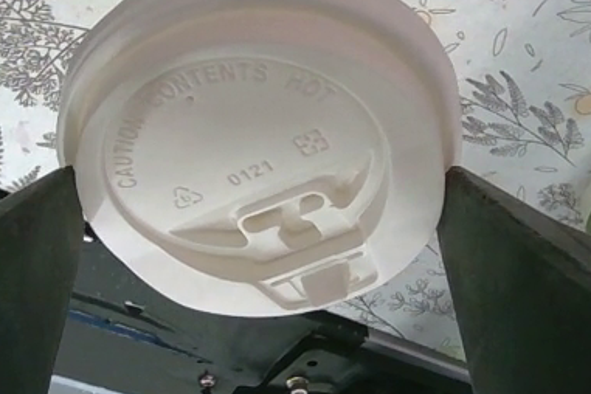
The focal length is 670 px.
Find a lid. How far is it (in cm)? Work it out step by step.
Position in the image: (258, 162)
Edges: (98, 233), (402, 3)
Span in pixels = √((402 - 98)² + (233 - 3)²) = 381 px
Real span ≈ 8.0 cm
Distance from the camera = focal length × real span / span in pixels = 670 × 8.0 / 381 = 14.1 cm
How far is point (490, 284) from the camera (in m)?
0.114
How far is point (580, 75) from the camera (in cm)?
27.5
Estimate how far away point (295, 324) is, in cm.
37.3
